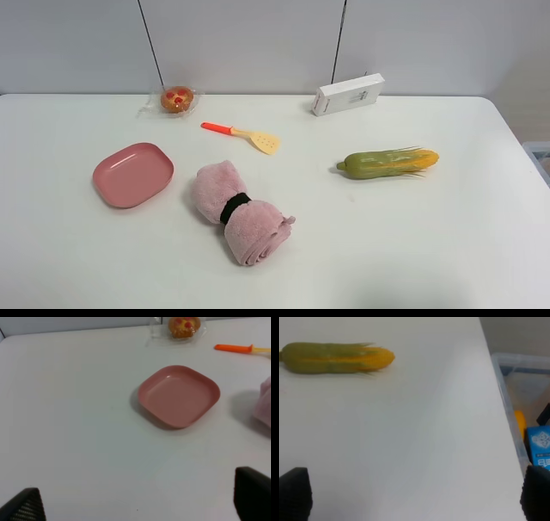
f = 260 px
[INFO] 3D dist the spot at <282, 377> to the spot at <317, 499> (centimeters): 22.6
[INFO] the spot at <323, 465> depth (from camera) (centimeters): 37.5
[INFO] the spot at <471, 365> distance from lens (centimeters): 55.1
[INFO] depth to the spot at <282, 377> (centimeters): 44.7
[INFO] the spot at <324, 411> distance to camera (centimeters): 42.4
[INFO] the spot at <407, 382> camera range (centimeters): 49.3
[INFO] the spot at <433, 448> depth estimate (centimeters): 42.4
[INFO] the spot at <317, 499> camera range (centimeters): 34.9
